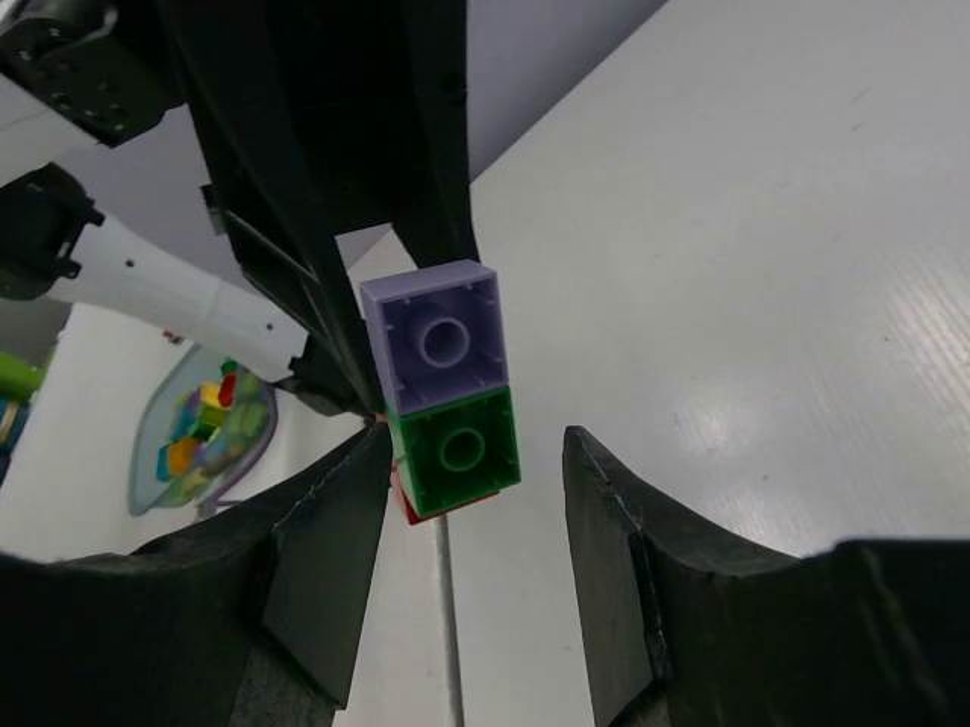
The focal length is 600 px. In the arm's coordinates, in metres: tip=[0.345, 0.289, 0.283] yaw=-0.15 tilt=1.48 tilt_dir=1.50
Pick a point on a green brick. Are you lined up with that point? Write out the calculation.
Green brick: at (458, 444)
Where the gripper would land if it went straight down: (821, 593)
Offset right in the image ≈ -0.013 m
Offset up in the image ≈ 0.003 m
Image right, in the arm's axes = (cos(yaw), sin(yaw)) = (cos(-0.15), sin(-0.15)) = (0.989, -0.149)
Image up, in the arm's axes = (-sin(yaw), cos(yaw)) = (0.149, 0.989)
Move = offset right × image right + offset up × image up = -0.013 × (0.989, -0.149) + 0.003 × (0.149, 0.989) = (-0.012, 0.005) m
Goal = tip + move = (0.345, 0.289) + (-0.012, 0.005) = (0.333, 0.294) m
Distance to move = √((-0.012)² + 0.005²) = 0.013 m
Lined up (within 0.02 m)? 0.013 < 0.02, so yes
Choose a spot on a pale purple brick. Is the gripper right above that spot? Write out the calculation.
Pale purple brick: at (440, 333)
Where the gripper would land if it went straight down: (821, 593)
Offset right in the image ≈ 0.002 m
Offset up in the image ≈ 0.022 m
Image right, in the arm's axes = (cos(yaw), sin(yaw)) = (cos(-0.15), sin(-0.15)) = (0.989, -0.149)
Image up, in the arm's axes = (-sin(yaw), cos(yaw)) = (0.149, 0.989)
Move = offset right × image right + offset up × image up = 0.002 × (0.989, -0.149) + 0.022 × (0.149, 0.989) = (0.005, 0.021) m
Goal = tip + move = (0.345, 0.289) + (0.005, 0.021) = (0.350, 0.310) m
Distance to move = √(0.005² + 0.021²) = 0.022 m
Lined up (within 0.02 m)? 0.022 ≥ 0.02, so no
